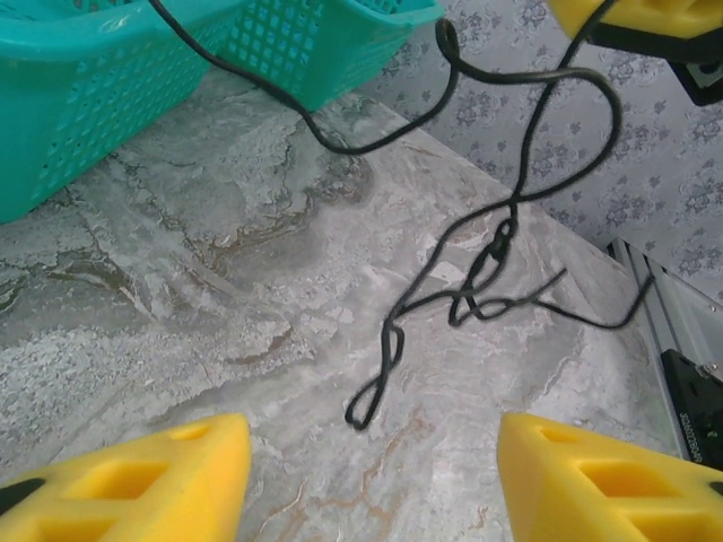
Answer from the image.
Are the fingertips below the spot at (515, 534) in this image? No.
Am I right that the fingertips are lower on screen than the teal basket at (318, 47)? Yes.
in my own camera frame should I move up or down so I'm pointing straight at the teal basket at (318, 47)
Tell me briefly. Up from the camera's view.
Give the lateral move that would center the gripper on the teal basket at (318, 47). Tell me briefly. Roughly 1.7 inches to the left for the teal basket at (318, 47).
